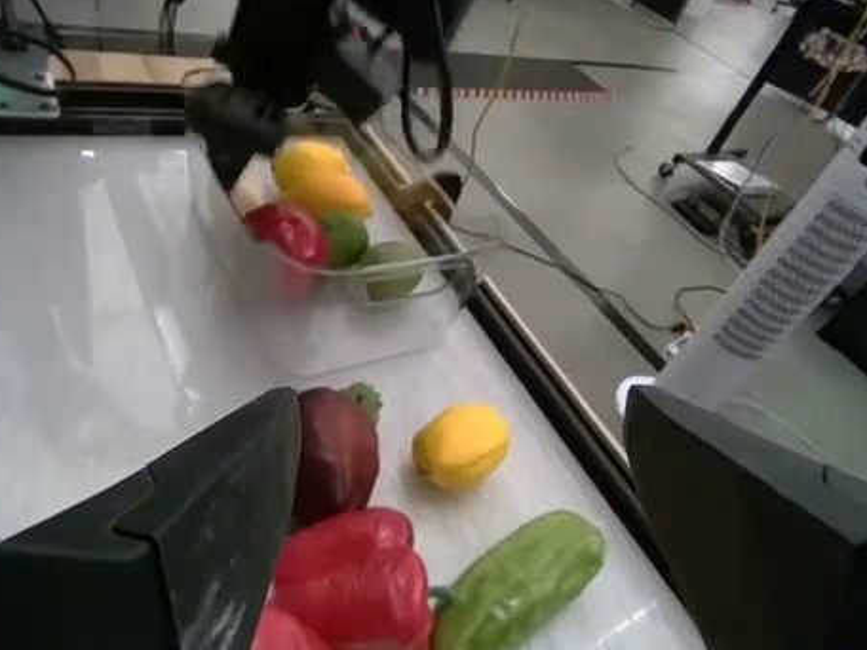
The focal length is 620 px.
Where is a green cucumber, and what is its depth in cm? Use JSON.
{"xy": [531, 574], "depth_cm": 32.4}
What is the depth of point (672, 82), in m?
4.638
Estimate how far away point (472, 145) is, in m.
3.022
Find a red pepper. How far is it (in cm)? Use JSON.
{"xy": [341, 542], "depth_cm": 30.0}
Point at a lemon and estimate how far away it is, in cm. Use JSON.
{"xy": [462, 441], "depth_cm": 38.2}
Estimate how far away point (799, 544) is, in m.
0.064
